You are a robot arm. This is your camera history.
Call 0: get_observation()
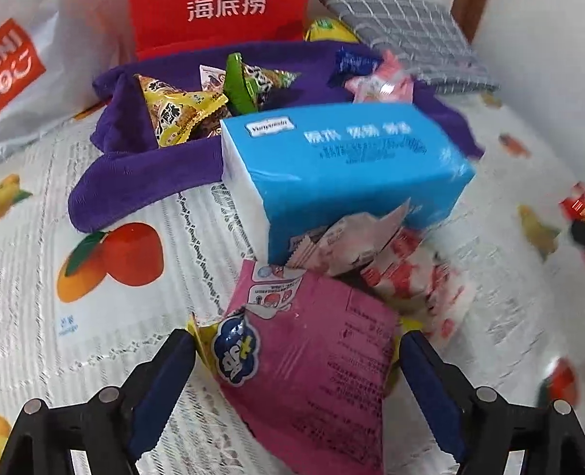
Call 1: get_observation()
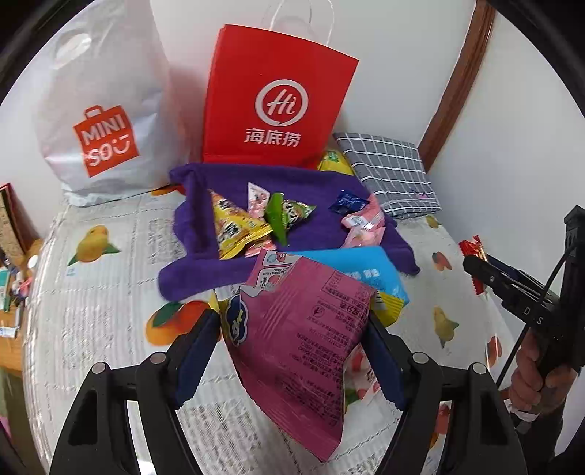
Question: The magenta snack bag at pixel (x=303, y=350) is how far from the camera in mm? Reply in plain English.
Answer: Roughly 92 mm from the viewpoint.

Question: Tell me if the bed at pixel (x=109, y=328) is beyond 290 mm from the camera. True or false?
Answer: false

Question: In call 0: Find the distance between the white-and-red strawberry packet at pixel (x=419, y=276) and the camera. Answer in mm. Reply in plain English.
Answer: Its depth is about 150 mm.

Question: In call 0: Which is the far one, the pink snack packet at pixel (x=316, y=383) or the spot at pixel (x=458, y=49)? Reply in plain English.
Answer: The spot at pixel (x=458, y=49) is deeper.

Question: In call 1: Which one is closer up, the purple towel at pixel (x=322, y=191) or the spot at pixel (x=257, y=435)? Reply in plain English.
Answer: The spot at pixel (x=257, y=435) is the nearer one.

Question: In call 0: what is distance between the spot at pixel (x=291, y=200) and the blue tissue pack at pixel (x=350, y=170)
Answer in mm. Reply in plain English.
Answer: About 38 mm, straight-line.

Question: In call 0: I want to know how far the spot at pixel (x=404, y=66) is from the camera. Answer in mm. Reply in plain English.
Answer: I'd say 332 mm.

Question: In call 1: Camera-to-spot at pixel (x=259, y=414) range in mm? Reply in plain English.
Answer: Close to 167 mm.

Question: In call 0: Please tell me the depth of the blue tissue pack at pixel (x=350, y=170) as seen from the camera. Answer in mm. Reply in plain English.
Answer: That's 149 mm.

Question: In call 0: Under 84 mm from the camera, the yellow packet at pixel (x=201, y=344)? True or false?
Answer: false

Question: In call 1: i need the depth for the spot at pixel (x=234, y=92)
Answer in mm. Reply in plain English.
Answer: Looks like 256 mm.

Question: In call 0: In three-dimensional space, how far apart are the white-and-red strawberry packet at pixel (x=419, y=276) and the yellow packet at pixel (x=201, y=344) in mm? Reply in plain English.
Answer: I get 114 mm.

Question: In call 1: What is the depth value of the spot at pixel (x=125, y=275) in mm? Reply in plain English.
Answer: It's roughly 213 mm from the lens.

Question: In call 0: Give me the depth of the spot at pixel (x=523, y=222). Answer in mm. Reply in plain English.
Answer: Close to 232 mm.

